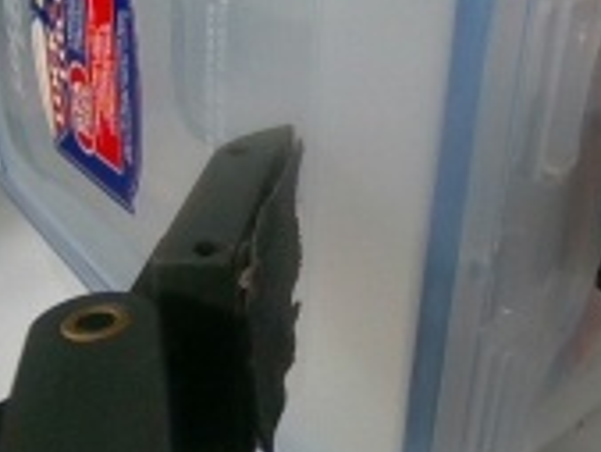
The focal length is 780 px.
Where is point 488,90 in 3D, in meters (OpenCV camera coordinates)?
(0.019, -0.014, 0.078)

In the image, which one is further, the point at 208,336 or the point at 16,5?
the point at 16,5

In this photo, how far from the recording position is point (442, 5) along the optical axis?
0.078 m

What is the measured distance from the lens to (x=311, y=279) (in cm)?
10.7

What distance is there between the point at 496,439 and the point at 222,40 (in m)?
0.070

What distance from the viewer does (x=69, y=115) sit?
19.4 centimetres

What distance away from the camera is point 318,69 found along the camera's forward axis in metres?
0.096

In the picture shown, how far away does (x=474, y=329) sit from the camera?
0.088 meters

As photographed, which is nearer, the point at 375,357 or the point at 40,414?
the point at 40,414

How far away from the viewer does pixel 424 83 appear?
0.083 meters

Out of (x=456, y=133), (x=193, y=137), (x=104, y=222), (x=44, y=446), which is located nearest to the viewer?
(x=44, y=446)

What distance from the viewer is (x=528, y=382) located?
9.7 cm

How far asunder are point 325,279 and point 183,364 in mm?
32

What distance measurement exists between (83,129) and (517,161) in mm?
131

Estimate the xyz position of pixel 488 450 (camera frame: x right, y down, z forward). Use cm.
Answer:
(2.4, 2.8, 9.7)

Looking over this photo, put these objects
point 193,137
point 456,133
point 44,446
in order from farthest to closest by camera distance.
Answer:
point 193,137, point 456,133, point 44,446

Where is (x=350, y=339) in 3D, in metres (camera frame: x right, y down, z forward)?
(0.007, 0.014, 0.099)

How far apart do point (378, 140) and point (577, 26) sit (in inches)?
1.02

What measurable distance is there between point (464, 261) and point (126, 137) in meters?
0.107

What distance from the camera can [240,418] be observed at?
76 mm

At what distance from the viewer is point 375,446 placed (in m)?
0.097
